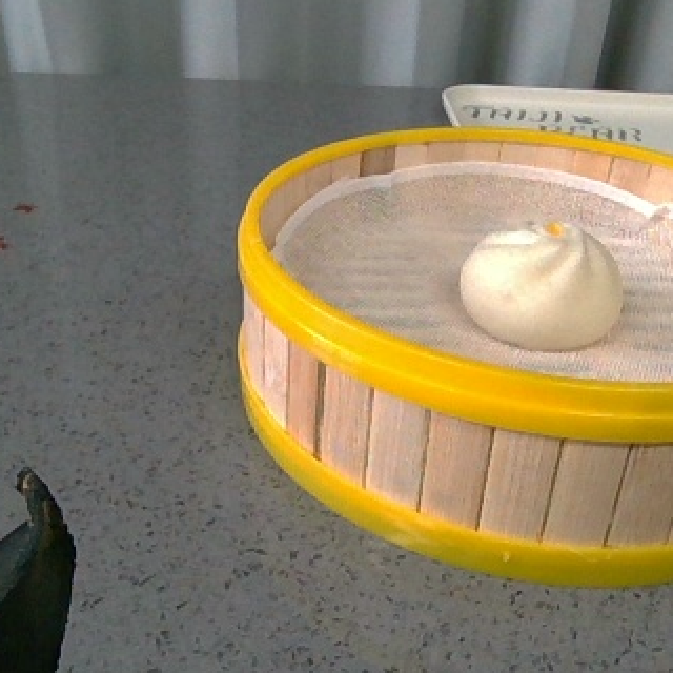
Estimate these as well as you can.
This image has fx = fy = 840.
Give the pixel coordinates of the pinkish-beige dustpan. I can't find the pinkish-beige dustpan in this picture.
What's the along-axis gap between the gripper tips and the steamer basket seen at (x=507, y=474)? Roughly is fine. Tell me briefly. Something like 0.10 m.
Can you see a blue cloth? No
